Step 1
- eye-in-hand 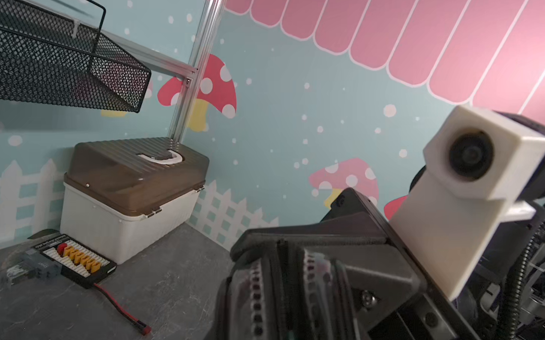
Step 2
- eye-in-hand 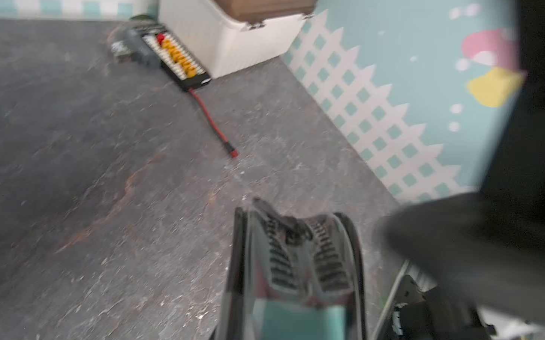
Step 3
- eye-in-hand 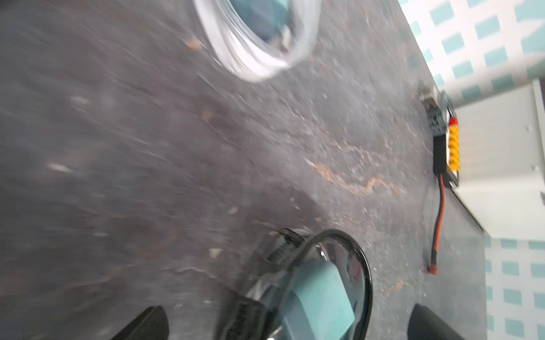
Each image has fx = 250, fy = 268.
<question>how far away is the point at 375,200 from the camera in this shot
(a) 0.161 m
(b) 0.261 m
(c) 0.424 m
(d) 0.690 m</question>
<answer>b</answer>
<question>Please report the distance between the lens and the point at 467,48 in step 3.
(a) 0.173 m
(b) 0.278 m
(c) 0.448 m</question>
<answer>c</answer>
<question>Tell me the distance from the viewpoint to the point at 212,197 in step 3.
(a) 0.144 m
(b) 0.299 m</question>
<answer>a</answer>
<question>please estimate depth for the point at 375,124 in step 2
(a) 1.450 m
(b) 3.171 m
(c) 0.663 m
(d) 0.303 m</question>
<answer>c</answer>
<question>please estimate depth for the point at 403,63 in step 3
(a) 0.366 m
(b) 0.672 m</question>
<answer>a</answer>
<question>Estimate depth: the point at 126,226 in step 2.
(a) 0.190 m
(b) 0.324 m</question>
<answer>b</answer>
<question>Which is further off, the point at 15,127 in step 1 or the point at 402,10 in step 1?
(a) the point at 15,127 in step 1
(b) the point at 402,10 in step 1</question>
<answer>b</answer>
